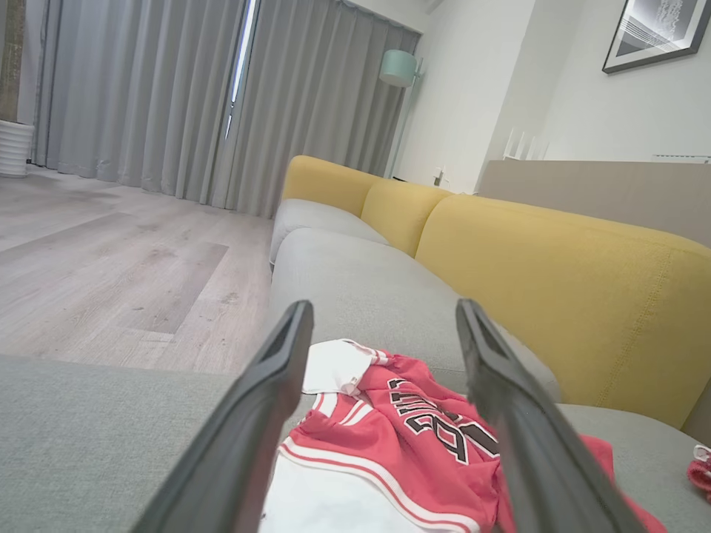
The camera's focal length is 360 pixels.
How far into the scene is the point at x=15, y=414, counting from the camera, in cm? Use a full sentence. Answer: The estimated depth of the point at x=15, y=414 from the camera is 27 cm.
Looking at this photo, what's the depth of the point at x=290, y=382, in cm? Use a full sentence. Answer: In this image, the depth of the point at x=290, y=382 is roughly 8 cm.
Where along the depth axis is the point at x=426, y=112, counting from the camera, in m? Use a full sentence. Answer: From the viewpoint of this photo, the point at x=426, y=112 is 2.88 m away.
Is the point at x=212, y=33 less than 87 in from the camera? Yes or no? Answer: no
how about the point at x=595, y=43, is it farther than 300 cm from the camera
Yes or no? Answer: no
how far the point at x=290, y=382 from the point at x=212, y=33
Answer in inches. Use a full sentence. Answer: The segment joining the point at x=290, y=382 and the point at x=212, y=33 has a length of 151 in.
